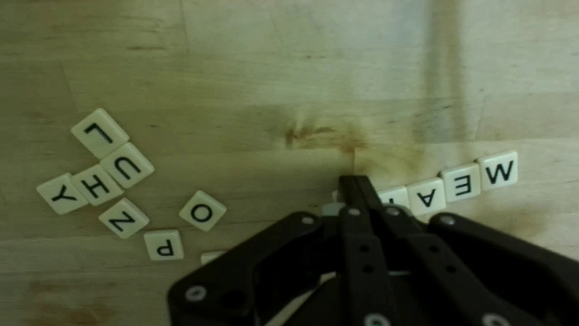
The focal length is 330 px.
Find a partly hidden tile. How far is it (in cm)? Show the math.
Position in the image: (123, 218)
Endpoints: (111, 206), (136, 231)
Size in pixels = sqrt((136 - 111)^2 + (231 - 206)^2) = 35 px
Physical size ≈ 1.8 cm
Distance from the camera = focal length * physical size / size in pixels = 330 * 1.8 / 35 = 17.0 cm
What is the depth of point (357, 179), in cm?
16.0
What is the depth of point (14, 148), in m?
0.160
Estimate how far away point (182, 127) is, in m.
0.158
